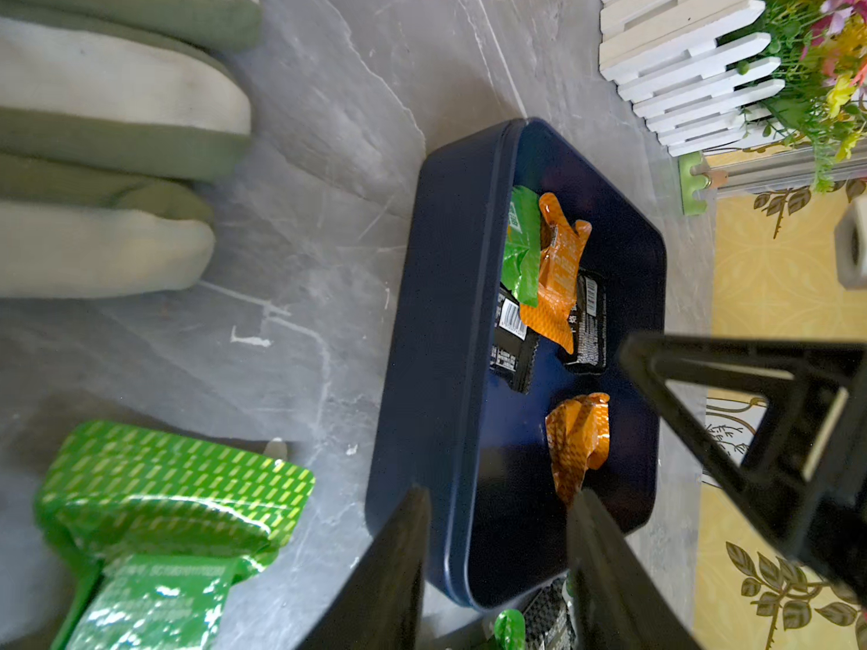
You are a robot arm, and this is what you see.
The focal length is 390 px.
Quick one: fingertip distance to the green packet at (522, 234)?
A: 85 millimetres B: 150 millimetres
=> B: 150 millimetres
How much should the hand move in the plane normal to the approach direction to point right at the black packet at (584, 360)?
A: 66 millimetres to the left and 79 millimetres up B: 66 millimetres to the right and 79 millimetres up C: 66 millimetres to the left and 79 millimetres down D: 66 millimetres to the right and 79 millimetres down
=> D: 66 millimetres to the right and 79 millimetres down
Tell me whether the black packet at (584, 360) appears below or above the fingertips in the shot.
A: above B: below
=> A: above
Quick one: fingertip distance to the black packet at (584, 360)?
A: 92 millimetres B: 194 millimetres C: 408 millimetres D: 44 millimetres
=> B: 194 millimetres
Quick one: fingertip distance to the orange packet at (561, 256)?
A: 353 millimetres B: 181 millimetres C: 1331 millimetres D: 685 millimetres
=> B: 181 millimetres
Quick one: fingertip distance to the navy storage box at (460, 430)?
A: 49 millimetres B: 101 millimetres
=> A: 49 millimetres
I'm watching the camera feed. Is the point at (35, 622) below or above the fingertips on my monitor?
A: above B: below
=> B: below
